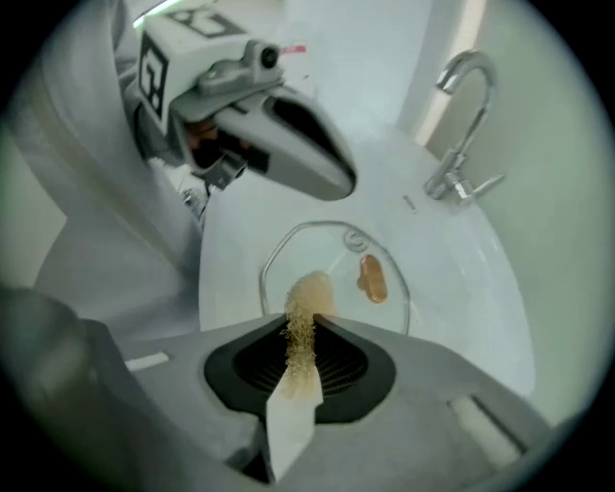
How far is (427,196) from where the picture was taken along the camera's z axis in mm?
251

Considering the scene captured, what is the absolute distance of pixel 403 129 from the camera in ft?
1.114

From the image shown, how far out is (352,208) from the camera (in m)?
0.407

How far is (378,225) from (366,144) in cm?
23.9

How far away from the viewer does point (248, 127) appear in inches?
2.67

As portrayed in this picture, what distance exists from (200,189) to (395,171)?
1856 mm

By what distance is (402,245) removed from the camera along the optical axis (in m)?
0.297

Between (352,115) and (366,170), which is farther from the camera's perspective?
(352,115)

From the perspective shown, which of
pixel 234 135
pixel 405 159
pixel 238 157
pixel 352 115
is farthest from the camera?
pixel 352 115

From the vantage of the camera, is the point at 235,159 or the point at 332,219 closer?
the point at 235,159

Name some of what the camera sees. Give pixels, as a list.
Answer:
- glass (332, 260)
- knob (464, 191)

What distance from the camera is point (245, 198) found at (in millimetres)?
393

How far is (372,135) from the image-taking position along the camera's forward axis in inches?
14.97

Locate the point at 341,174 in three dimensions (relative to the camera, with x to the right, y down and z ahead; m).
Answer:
(0.025, -0.047, 0.092)

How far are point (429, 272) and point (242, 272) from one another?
1.303ft

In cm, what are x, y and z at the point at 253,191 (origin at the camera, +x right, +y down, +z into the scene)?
(-15.6, -15.4, 40.5)

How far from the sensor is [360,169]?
393 millimetres

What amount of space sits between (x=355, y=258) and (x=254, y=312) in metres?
0.262
